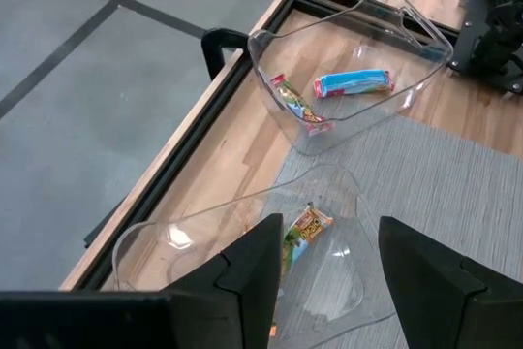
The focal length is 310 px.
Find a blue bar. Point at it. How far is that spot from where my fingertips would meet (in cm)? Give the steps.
Where the fingertips would meet: at (337, 232), depth ≈ 11.0 cm
Blue bar: at (353, 82), depth ≈ 50.7 cm
Ahead = object depth − fingertip depth = 50.7 − 11.0 = 39.7 cm
Right of the fingertips ≈ 6.4 cm
Down from the fingertips ≈ -17.2 cm
Distance = √(ahead² + right² + down²) = √(39.7² + 6.4² + (-17.2)²) = 43.7 cm
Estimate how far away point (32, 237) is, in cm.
124.7
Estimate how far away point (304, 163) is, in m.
0.47
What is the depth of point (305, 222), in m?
0.42
